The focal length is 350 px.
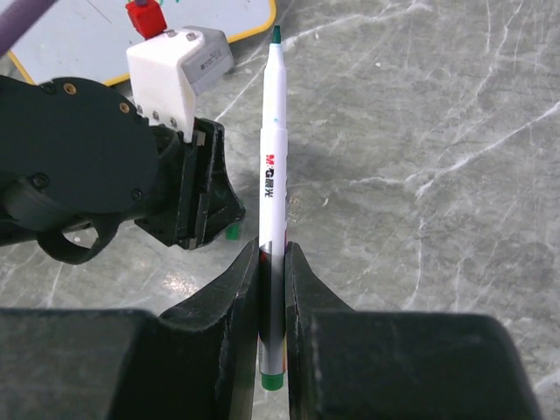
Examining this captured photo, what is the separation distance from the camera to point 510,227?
29.9 cm

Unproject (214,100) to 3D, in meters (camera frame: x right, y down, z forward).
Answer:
(-0.082, -0.122, 0.389)

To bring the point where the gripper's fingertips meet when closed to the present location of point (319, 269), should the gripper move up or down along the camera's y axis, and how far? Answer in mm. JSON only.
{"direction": "down", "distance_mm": 40}

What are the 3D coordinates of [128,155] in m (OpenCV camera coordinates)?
(-0.068, -0.023, 0.147)

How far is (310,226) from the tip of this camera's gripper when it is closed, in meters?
0.191

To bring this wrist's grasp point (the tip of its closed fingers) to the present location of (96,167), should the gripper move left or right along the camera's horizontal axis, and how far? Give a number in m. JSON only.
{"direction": "left", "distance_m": 0.070}

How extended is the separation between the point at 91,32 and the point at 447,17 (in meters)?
0.376

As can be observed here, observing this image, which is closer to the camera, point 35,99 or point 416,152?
point 35,99

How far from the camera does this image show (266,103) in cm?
12.2

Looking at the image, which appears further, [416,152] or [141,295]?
[141,295]

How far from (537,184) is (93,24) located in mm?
467

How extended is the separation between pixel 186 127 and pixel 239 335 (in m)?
0.177

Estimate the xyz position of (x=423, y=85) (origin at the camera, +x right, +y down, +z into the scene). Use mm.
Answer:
(135, -122, 339)

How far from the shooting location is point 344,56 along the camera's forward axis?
0.363 metres

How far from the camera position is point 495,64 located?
326mm

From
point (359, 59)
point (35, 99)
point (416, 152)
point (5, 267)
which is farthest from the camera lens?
point (5, 267)

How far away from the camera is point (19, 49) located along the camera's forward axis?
37.7 centimetres

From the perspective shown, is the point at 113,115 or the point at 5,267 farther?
the point at 5,267

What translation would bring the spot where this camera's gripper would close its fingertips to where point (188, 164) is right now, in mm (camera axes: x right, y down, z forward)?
(-62, -49, 88)

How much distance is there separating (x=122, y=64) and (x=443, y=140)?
1.162ft

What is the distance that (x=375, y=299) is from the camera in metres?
0.313

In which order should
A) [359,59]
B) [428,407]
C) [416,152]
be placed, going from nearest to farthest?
[428,407]
[416,152]
[359,59]

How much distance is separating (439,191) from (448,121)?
0.069 m

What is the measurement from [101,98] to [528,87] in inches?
13.99

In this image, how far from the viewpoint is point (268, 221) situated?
0.412ft

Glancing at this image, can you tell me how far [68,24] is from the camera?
1.195ft

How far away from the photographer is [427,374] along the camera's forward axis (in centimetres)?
3.1
